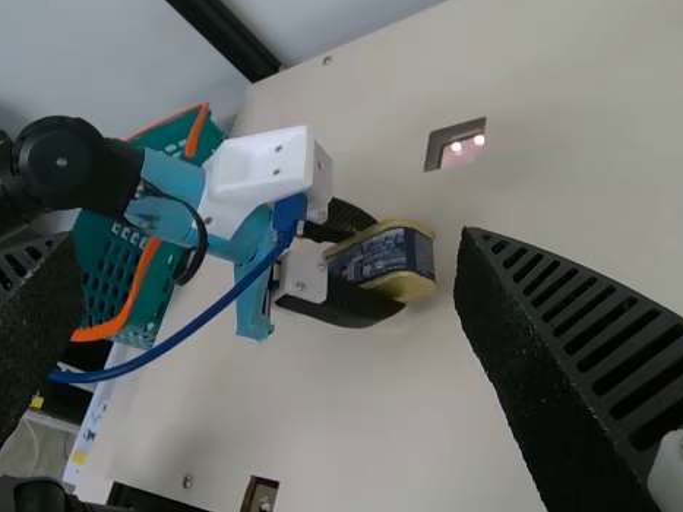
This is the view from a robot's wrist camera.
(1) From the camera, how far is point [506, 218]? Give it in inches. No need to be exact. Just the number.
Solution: 19
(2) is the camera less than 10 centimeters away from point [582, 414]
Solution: yes
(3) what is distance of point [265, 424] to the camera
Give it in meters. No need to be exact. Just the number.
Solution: 0.55
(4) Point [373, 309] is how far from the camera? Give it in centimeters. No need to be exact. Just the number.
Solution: 46
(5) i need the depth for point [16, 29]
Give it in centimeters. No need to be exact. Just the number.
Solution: 96
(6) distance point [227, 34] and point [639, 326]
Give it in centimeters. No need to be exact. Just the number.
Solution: 82
